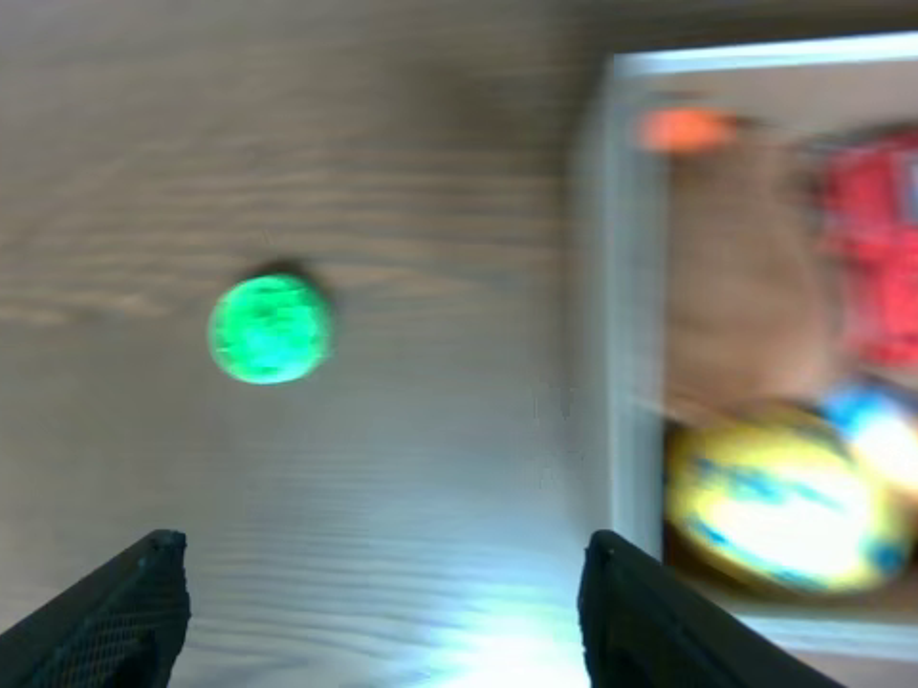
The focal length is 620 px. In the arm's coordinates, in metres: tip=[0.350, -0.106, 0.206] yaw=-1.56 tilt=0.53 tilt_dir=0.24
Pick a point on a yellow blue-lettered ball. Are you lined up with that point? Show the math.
Yellow blue-lettered ball: pixel (783, 513)
Where the gripper would land: (430, 438)
Error right in the image ≈ 0.121 m
Error up in the image ≈ -0.015 m
Image right, in the arm's axes = (cos(yaw), sin(yaw)) = (cos(-1.56), sin(-1.56)) = (0.011, -1.000)
Image up, in the arm's axes = (-sin(yaw), cos(yaw)) = (1.000, 0.011)
Move = error right · image right + error up · image up = 0.121 · (0.011, -1.000) + (-0.015) · (1.000, 0.011) = (-0.014, -0.121) m
Goal = tip + move = (0.350, -0.106) + (-0.014, -0.121) = (0.336, -0.227) m
Length of the move = √((-0.014)² + (-0.121)²) = 0.122 m
Lined up (within 0.02 m)? 0.122 ≥ 0.02, so no
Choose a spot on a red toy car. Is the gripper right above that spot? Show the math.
Red toy car: pixel (901, 178)
Where the gripper would land: (430, 438)
Error right in the image ≈ 0.180 m
Error up in the image ≈ 0.105 m
Image right, in the arm's axes = (cos(yaw), sin(yaw)) = (cos(-1.56), sin(-1.56)) = (0.011, -1.000)
Image up, in the arm's axes = (-sin(yaw), cos(yaw)) = (1.000, 0.011)
Move = error right · image right + error up · image up = 0.180 · (0.011, -1.000) + 0.105 · (1.000, 0.011) = (0.107, -0.179) m
Goal = tip + move = (0.350, -0.106) + (0.107, -0.179) = (0.457, -0.285) m
Length of the move = √(0.107² + (-0.179)²) = 0.209 m
Lined up (within 0.02 m)? 0.209 ≥ 0.02, so no
